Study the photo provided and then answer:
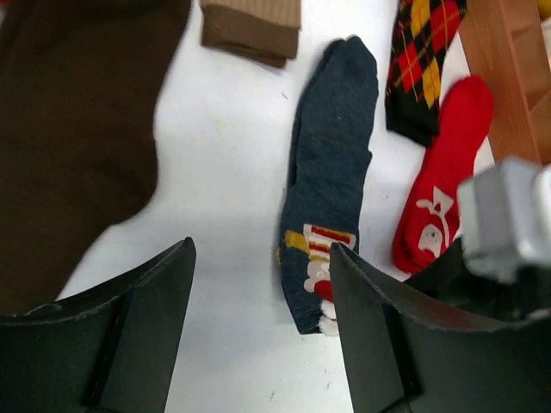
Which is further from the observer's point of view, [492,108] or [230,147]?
[492,108]

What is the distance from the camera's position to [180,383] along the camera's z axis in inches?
9.00

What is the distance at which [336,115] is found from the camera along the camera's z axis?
0.936 feet

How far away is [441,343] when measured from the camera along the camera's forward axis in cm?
5.1

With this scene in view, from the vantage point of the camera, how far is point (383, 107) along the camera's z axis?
33.1 centimetres

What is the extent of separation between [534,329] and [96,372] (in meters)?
0.077

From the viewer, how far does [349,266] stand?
11.4cm

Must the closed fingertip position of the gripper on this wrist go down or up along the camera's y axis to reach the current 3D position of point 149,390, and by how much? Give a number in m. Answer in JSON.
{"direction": "down", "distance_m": 0.036}

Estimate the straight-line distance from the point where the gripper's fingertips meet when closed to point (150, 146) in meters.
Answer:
0.096

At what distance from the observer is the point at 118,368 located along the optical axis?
8.0 centimetres

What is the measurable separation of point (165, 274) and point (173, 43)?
16.8cm

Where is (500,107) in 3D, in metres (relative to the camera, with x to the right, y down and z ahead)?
(0.277, -0.124, 0.407)

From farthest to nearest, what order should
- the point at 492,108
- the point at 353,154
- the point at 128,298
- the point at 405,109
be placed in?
the point at 492,108, the point at 405,109, the point at 353,154, the point at 128,298

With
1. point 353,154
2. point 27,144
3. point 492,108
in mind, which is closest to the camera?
point 27,144

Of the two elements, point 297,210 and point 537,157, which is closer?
point 297,210

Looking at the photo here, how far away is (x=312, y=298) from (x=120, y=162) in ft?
0.521

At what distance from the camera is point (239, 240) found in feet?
0.822

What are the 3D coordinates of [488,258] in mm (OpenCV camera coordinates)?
(78, 18, 121)

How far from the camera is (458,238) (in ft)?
0.576

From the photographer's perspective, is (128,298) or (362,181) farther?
(362,181)

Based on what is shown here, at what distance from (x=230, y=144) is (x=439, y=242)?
0.840ft

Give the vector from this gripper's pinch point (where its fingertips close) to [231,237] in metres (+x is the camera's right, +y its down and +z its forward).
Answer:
(-0.026, 0.003, 0.098)

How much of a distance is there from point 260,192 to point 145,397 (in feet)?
0.584

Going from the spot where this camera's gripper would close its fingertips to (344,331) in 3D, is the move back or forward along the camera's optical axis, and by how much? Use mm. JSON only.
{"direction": "back", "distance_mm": 29}

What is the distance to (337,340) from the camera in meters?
0.304

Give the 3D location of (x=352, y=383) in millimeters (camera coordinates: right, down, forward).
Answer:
(25, 56, 108)

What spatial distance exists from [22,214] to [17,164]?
0.026m
